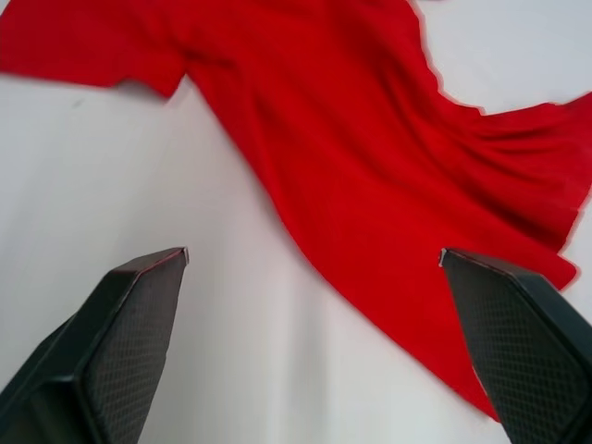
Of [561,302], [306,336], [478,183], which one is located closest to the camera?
[561,302]

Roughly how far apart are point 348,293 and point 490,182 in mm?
125

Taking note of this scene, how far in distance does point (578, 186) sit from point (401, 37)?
0.152m

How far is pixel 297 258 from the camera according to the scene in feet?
0.611

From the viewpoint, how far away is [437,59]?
0.918 ft

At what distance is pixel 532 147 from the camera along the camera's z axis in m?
0.243

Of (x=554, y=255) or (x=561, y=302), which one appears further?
(x=554, y=255)

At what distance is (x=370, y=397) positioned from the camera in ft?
0.528

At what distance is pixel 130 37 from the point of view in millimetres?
227

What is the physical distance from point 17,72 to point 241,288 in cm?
18.5

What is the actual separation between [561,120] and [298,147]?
0.606 ft

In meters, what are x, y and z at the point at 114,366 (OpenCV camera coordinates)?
(-0.031, 0.025, 0.062)

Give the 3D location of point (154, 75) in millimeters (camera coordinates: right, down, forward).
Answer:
(-86, -87, 217)

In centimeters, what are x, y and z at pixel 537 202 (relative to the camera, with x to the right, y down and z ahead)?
(14.5, -1.1, 21.8)

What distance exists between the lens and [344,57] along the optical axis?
0.260 meters

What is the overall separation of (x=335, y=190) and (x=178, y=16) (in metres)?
0.159

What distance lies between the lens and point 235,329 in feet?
0.543

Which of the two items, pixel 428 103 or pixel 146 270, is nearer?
pixel 146 270

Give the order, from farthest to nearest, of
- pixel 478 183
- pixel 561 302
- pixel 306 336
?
pixel 478 183 → pixel 306 336 → pixel 561 302

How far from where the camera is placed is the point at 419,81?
0.801 feet

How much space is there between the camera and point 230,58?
0.235 meters

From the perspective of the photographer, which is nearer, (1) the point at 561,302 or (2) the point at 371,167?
(1) the point at 561,302

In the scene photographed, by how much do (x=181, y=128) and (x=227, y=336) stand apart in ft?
0.403
